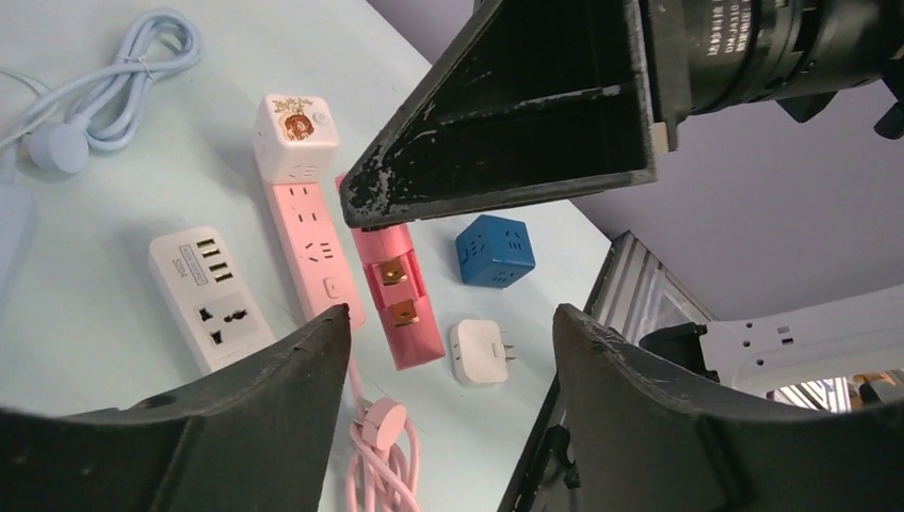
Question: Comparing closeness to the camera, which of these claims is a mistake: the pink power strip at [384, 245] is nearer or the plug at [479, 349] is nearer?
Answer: the plug is nearer

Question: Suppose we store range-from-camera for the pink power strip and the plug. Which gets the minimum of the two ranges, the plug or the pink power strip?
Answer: the pink power strip

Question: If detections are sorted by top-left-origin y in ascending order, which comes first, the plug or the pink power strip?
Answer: the pink power strip

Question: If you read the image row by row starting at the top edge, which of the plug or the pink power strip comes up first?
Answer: the pink power strip

